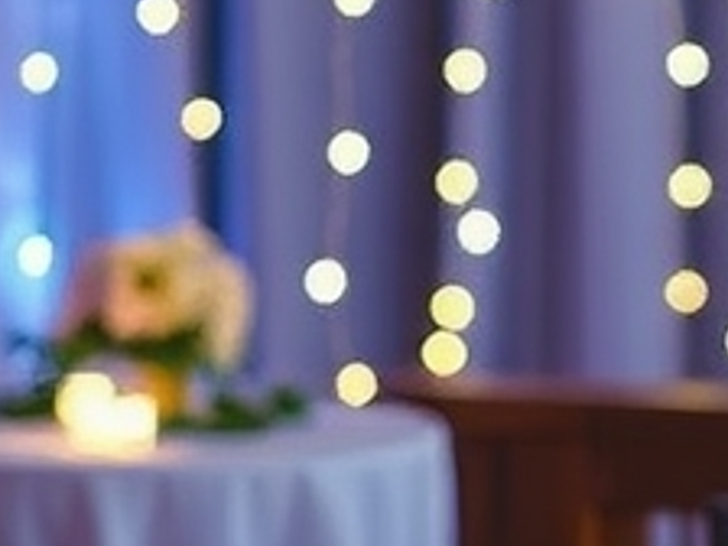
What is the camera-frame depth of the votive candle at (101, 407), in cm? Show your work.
Edges: (54, 413), (159, 413)
Actual span across the line of sight ≈ 10.9 cm
Span in the image = 159 - 54 = 105 px
Focal length ≈ 4090 px
Distance from the camera = focal length * actual span / span in the image = 4090 * 10.9 / 105 = 424.6 cm
